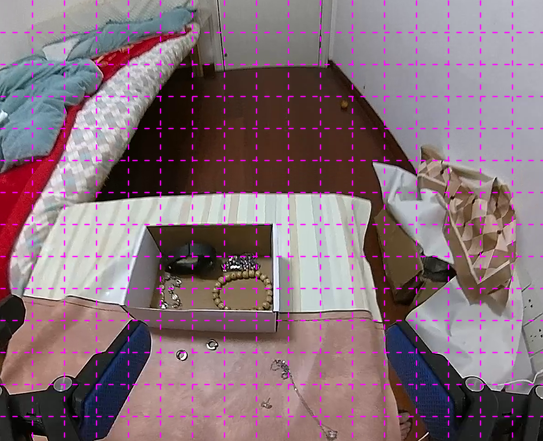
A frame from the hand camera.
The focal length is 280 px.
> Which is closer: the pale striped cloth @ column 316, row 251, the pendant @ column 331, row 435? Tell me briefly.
The pendant is nearer.
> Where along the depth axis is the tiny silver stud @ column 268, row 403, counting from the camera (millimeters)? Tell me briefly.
It's about 277 millimeters away.
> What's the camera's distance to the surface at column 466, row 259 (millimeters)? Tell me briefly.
Roughly 624 millimeters from the viewpoint.
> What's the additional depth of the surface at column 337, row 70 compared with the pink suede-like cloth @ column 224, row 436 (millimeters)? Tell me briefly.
1759 millimeters.
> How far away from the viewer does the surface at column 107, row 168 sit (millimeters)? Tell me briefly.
It's about 629 millimeters away.
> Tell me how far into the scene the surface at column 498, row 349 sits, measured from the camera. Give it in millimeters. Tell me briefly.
The depth is 497 millimeters.
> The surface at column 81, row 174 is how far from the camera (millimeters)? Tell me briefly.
Close to 553 millimeters.
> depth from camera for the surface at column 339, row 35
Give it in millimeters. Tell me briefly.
About 1796 millimeters from the camera.
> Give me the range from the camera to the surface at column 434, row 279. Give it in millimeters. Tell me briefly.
That's 659 millimeters.
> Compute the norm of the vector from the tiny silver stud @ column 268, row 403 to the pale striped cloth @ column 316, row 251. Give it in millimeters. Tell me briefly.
approx 226 millimeters
